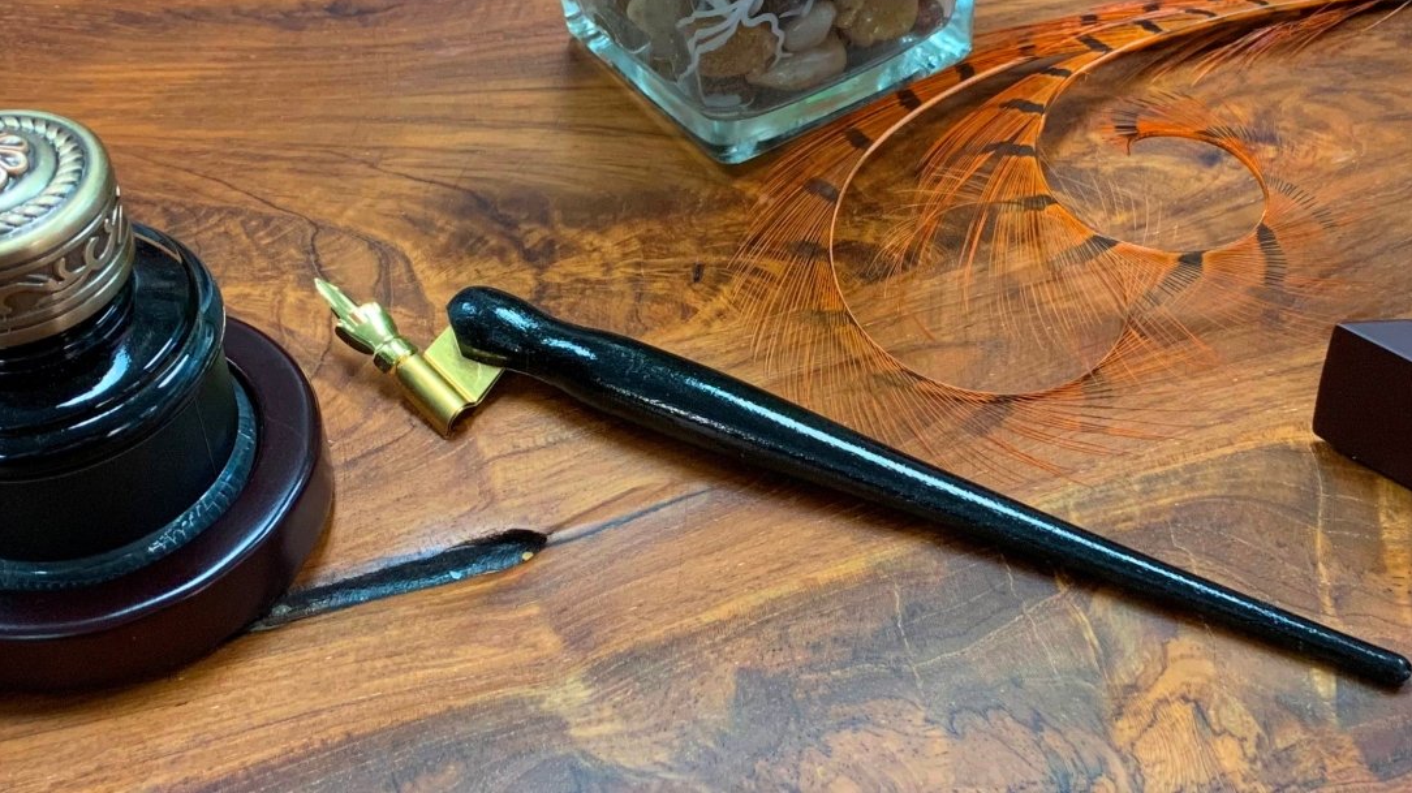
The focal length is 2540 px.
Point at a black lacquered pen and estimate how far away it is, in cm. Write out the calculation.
Location: (790, 449)
Opposite edges: (326, 289), (1406, 666)
Size in the image = √((1406 - 326)² + (666 - 289)²) = 1144 px
Real size ≈ 18.2 cm
Distance from the camera = focal length · real size / size in the image = 2540 · 18.2 / 1144 = 40.4 cm
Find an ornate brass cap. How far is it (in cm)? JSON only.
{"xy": [0, 228], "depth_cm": 32.9}
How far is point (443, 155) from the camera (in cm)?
46.5
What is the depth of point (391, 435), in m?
0.41
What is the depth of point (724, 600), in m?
0.39
